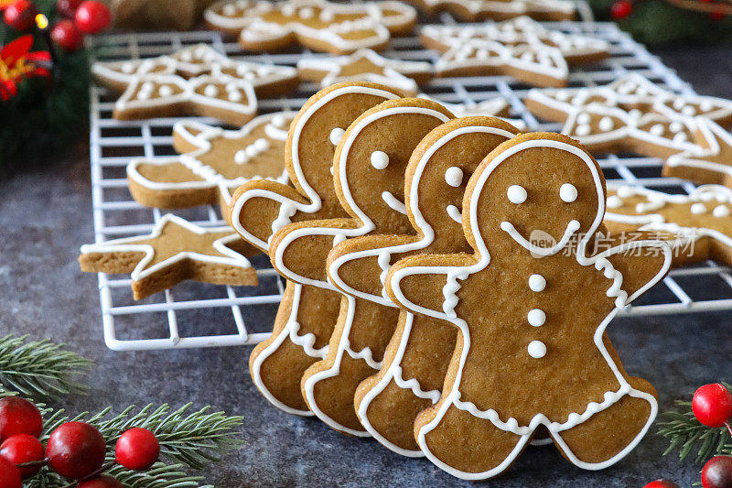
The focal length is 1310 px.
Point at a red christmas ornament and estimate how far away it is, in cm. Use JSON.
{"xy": [75, 450], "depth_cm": 39.4}
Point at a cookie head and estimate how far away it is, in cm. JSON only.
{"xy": [536, 195], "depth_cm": 41.3}
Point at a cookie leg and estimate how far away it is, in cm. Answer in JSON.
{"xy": [467, 442], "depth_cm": 43.6}
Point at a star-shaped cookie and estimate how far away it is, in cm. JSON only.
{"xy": [511, 51], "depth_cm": 69.4}
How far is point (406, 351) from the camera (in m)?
0.437
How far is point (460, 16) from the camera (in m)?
0.776
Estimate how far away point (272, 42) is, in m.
0.708
